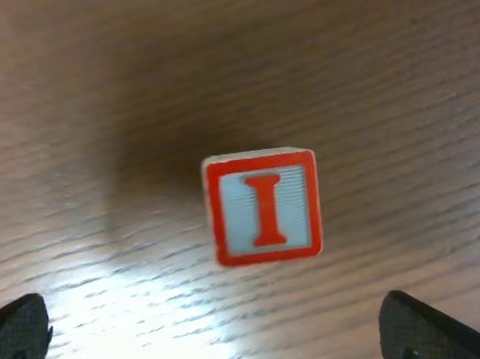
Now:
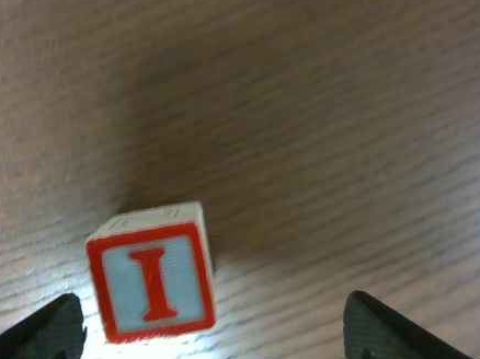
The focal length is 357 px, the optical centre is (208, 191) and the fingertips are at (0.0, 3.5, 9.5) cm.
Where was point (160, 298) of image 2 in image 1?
[272, 223]
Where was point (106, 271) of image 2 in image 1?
[222, 196]
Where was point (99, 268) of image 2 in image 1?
[215, 192]
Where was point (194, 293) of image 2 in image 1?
[303, 221]
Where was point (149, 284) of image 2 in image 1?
[262, 209]
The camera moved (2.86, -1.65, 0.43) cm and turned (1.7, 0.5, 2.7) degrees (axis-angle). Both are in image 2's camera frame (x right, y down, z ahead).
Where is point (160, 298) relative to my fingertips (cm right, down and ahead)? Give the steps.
Same point in image 1: (272, 223)
Lens distortion: small
Corrected for the turn = (272, 223) rotated by (-1.7, -0.5, -2.7) degrees = (271, 231)
Disparity in x = 271 - 160 = 111 px
Pixels from centre = 271 - 208 = 63 px
Depth = (focal length × move right - pixels from centre × move ahead) / disparity = (357 × 2.86 - 63 × 0.43) / 111 = (1021.02 - 27.09) / 111 = 993.93 / 111 = 9.0 cm
Right of the camera = (x - centre x) × depth / focal length = (160 - 208) × 9.0 / 357 = -1.2 cm
Down from the camera = (y - centre y) × depth / focal length = (298 - 191) × 9.0 / 357 = 2.7 cm
From the fingertips = (right, down, depth) - fingertips = (-1.2, 2.7, 9.0) - (0.0, 3.5, 9.5) = (-1.2, -0.8, -0.5) cm
Between the fingers? yes
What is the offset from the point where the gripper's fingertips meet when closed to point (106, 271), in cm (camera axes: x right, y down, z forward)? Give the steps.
Same point in image 1: (222, 196)
Lens distortion: small
Corrected for the turn = (222, 196) rotated by (-1.7, -0.5, -2.7) degrees = (219, 206)
Disparity in x = 219 - 106 = 113 px
Pixels from centre = 219 - 208 = 11 px
Depth = (focal length × move right - pixels from centre × move ahead) / disparity = (357 × 2.86 - 11 × 0.43) / 113 = (1021.02 - 4.73) / 113 = 1016.29 / 113 = 9.0 cm
Right of the camera = (x - centre x) × depth / focal length = (106 - 208) × 9.0 / 357 = -2.6 cm
Down from the camera = (y - centre y) × depth / focal length = (271 - 191) × 9.0 / 357 = 2.0 cm
From the fingertips = (right, down, depth) - fingertips = (-2.6, 2.0, 9.0) - (0.0, 3.5, 9.5) = (-2.6, -1.5, -0.5) cm
Between the fingers? maybe
